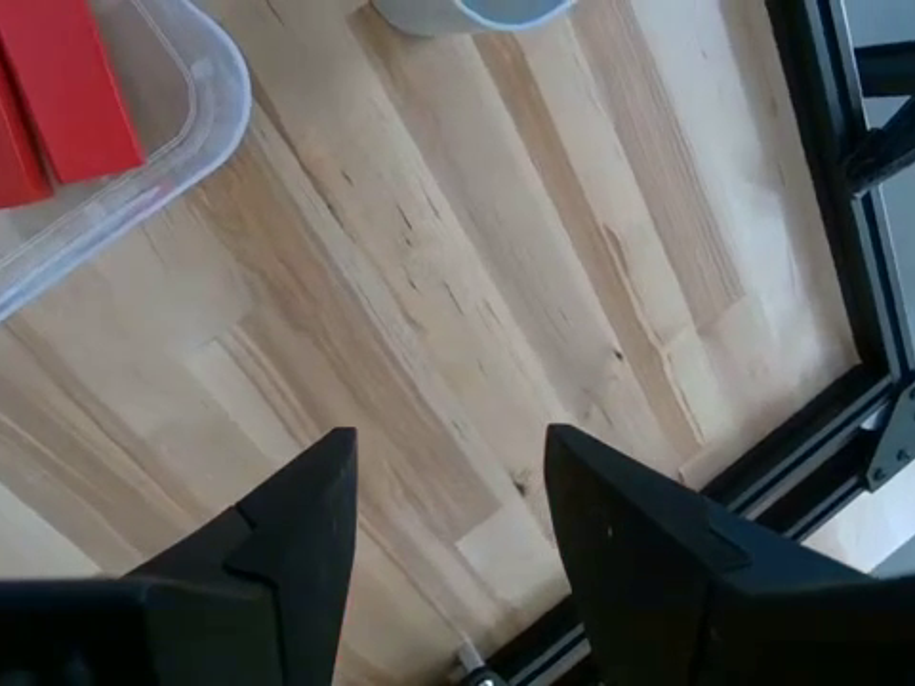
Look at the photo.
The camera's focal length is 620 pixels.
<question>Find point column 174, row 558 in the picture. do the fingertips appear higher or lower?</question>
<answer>higher</answer>
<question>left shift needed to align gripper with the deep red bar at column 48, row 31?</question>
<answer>yes</answer>
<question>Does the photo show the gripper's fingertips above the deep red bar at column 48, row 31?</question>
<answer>no</answer>
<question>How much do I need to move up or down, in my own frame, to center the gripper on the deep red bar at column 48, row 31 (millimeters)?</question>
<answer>81 up</answer>
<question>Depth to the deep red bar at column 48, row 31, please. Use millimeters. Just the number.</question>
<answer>195</answer>
